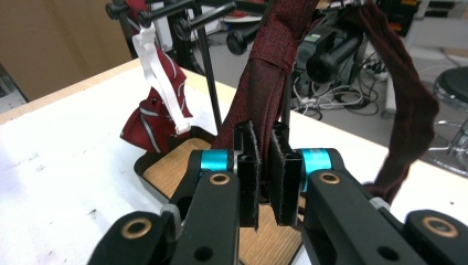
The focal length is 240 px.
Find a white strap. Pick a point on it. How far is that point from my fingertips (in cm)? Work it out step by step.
Where the fingertips would meet: at (252, 146), depth ≈ 11.2 cm
White strap: at (158, 81), depth ≈ 23.6 cm
Ahead = object depth − fingertip depth = 23.6 − 11.2 = 12.4 cm
Right of the fingertips ≈ -8.3 cm
Down from the fingertips ≈ -5.7 cm
Total distance = √(ahead² + right² + down²) = √(12.4² + (-8.3)² + (-5.7)²) = 16.0 cm
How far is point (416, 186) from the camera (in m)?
0.27
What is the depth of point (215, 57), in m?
2.25
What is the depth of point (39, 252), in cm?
23.6
